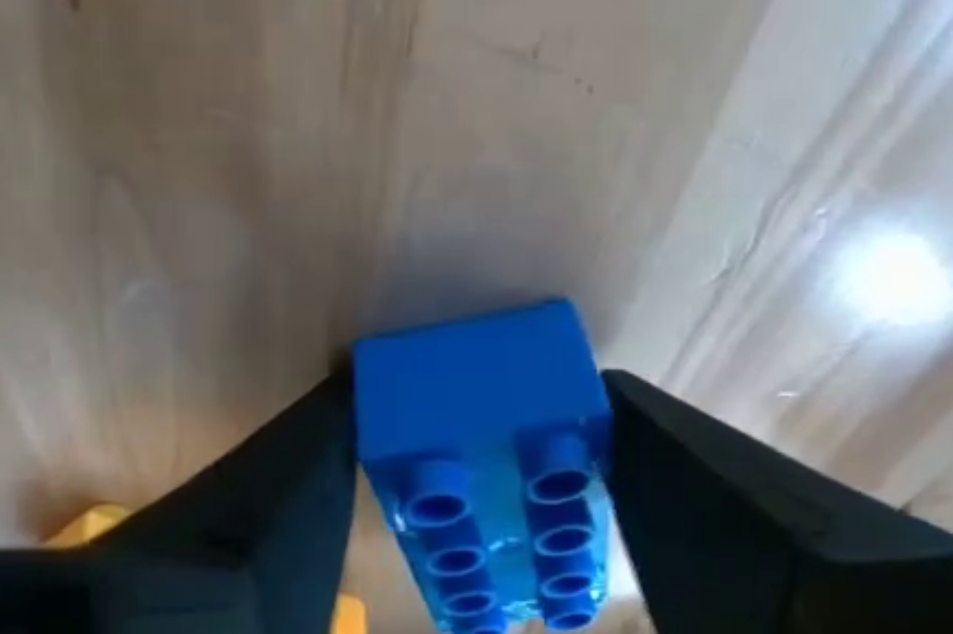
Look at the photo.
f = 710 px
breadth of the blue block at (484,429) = 30mm.
